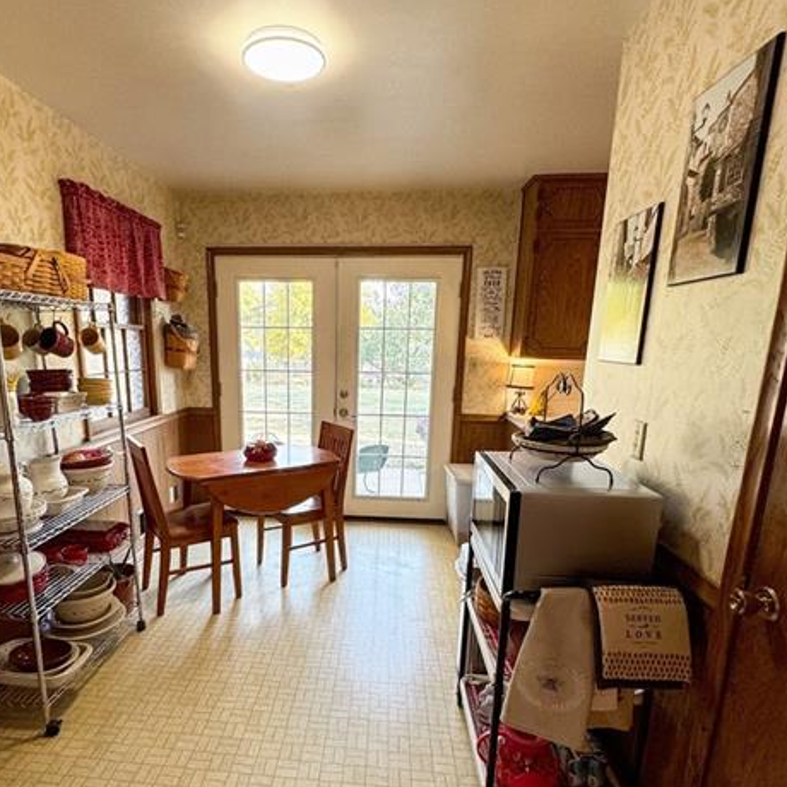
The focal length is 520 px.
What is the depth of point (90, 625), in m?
2.258
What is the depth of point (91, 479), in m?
2.301
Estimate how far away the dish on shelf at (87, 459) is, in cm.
234.0
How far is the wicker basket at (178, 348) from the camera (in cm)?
380.0
